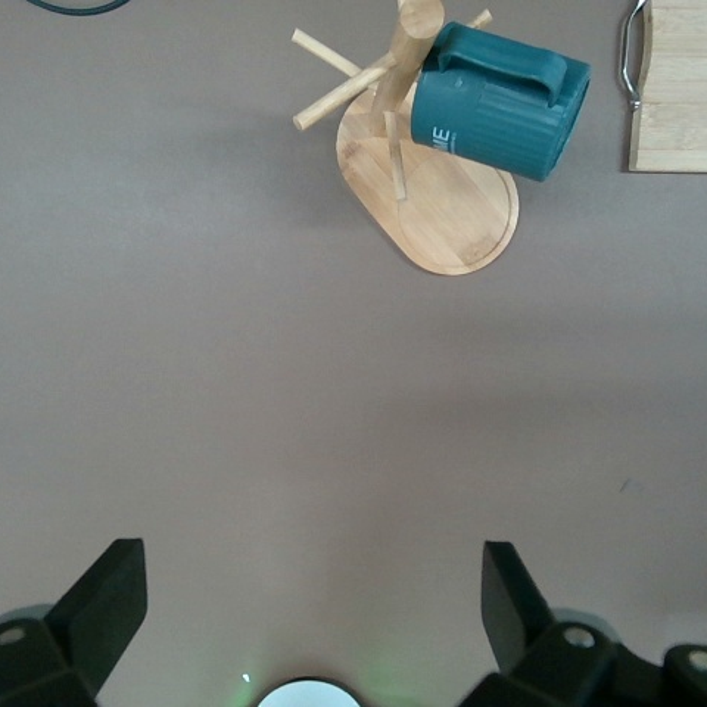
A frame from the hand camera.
Relative to the gripper, is the small handle at <513, 59> on the left?
No.
What advance is still needed to bring the fingertips level with the small handle at <513, 59>? In centimetres, please. A rough figure will do. Write numbers in words.
Nineteen centimetres.
Which way, up or down in the wrist camera picture, should the jaws move so they point straight at the small handle at <513, 59>?
Up.
